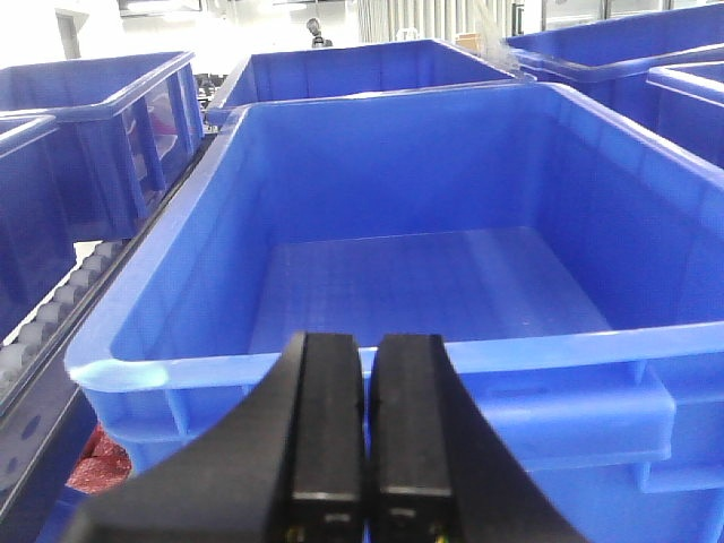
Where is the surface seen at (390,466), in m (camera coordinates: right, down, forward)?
(0.006, 0.031, 0.078)

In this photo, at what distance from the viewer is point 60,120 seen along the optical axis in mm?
588

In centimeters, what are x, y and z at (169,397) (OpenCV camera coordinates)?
(-6.0, 5.0, 18.7)

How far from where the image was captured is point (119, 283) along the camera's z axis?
0.816 feet

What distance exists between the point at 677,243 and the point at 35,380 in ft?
1.525

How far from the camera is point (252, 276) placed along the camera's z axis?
503mm

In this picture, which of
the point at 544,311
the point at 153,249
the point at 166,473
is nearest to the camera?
the point at 166,473

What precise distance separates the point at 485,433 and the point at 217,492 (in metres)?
0.042

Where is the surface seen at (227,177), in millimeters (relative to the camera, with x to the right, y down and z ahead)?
(-94, -54, 434)

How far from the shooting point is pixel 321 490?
7.5 cm

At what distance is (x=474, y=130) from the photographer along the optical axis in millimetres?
575

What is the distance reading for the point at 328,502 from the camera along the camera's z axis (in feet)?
0.244

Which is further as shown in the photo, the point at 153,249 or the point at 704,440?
the point at 153,249

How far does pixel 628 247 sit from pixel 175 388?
33.8cm

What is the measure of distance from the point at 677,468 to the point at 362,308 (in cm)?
31.2

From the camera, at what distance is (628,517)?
0.727 ft

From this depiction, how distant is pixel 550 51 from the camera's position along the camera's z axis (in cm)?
96.1

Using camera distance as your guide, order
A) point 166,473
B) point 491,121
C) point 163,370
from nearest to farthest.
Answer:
point 166,473 < point 163,370 < point 491,121

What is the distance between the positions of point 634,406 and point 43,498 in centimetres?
35.0

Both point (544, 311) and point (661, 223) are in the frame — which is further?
point (544, 311)

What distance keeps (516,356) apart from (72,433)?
345 millimetres

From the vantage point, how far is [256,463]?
0.238 ft

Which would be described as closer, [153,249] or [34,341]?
[153,249]
